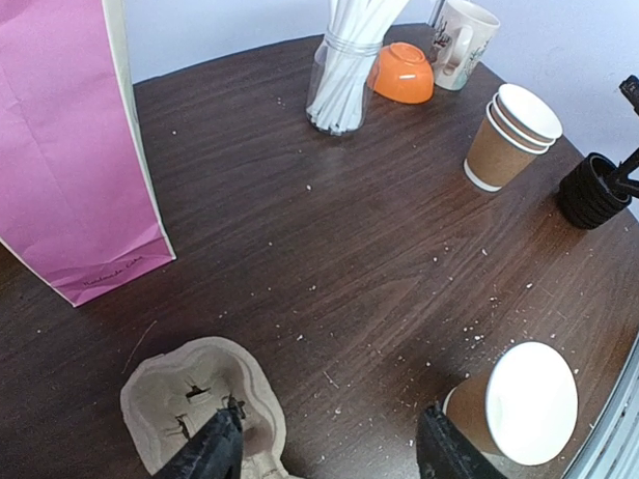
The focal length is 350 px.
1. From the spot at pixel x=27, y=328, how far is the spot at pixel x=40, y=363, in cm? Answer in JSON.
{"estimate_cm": 3.9}
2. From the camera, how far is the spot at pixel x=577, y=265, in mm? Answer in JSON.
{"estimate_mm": 375}
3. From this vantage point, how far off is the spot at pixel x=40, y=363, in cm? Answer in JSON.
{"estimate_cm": 23.0}
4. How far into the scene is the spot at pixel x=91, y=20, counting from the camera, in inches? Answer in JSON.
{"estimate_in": 4.3}
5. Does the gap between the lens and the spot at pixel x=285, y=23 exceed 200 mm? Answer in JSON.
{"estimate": true}
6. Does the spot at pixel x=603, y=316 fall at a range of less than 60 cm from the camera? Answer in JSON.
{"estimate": true}
